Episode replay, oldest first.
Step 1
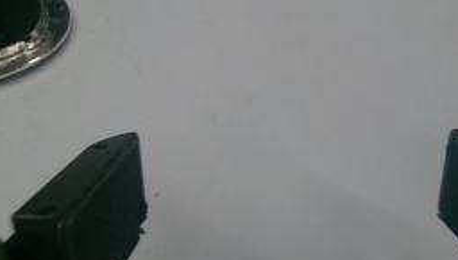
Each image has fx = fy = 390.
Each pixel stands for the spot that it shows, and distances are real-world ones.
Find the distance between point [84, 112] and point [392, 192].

I'd say 147 millimetres.

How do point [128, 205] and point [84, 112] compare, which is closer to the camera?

That would be point [128, 205].

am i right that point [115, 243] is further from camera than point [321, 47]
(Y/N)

N

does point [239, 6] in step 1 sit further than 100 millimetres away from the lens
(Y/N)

Y

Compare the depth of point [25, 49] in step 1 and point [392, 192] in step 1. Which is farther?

Point [25, 49] in step 1 is further.

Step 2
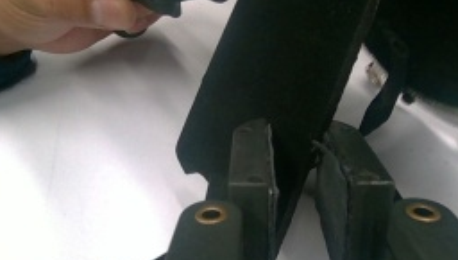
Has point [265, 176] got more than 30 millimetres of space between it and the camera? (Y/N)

Y

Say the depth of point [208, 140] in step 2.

Point [208, 140] in step 2 sits about 137 millimetres away.

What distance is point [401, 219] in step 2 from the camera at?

67 millimetres from the camera.

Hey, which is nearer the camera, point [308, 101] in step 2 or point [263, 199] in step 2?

Closer: point [263, 199] in step 2

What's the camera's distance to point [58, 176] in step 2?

202 millimetres, roughly.

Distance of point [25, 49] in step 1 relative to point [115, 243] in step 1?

My estimate is 169 millimetres.

